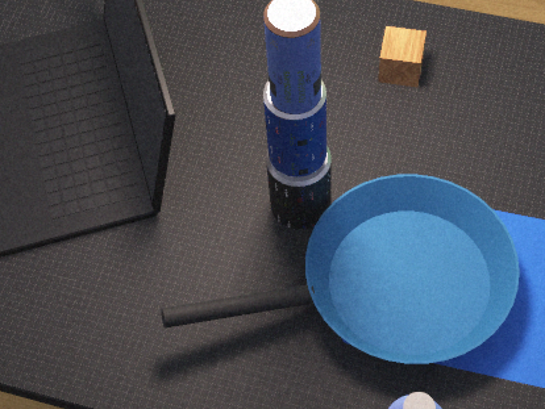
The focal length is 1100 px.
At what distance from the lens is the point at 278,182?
124.8 cm

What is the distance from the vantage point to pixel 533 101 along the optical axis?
1410mm

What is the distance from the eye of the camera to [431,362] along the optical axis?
119.4 cm

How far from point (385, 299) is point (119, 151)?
15.08 inches

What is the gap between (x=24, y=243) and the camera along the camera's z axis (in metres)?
1.328

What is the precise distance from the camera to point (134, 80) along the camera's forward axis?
52.65 inches

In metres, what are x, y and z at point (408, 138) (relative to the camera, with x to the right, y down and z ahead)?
(0.171, -0.083, 1.391)

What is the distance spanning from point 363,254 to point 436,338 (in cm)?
13.3

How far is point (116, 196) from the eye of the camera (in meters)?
1.354

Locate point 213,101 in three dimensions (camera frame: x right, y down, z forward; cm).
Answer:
(-7.6, -13.3, 143.4)

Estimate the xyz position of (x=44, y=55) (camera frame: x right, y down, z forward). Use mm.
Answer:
(-305, -199, 1469)

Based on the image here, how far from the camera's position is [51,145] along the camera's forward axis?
55.02 inches

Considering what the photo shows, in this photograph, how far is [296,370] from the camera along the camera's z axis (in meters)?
1.244

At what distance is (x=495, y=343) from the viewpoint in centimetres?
124.9
